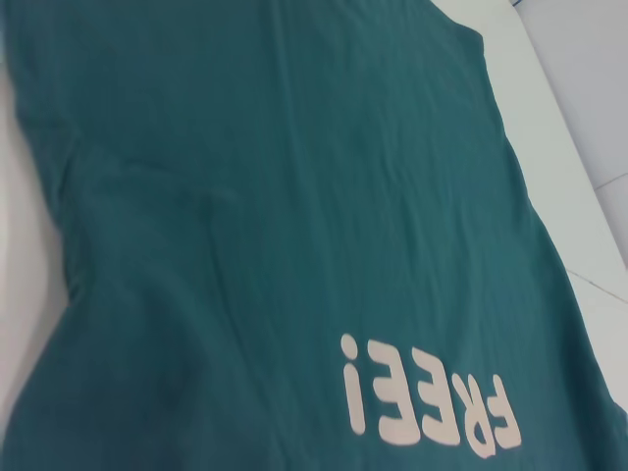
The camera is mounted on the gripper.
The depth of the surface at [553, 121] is 89.7 cm.
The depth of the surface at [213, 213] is 26.8 cm.
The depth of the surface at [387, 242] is 38.6 cm.
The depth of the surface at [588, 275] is 68.7 cm.
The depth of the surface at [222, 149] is 30.7 cm.
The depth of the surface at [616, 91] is 91.4 cm.
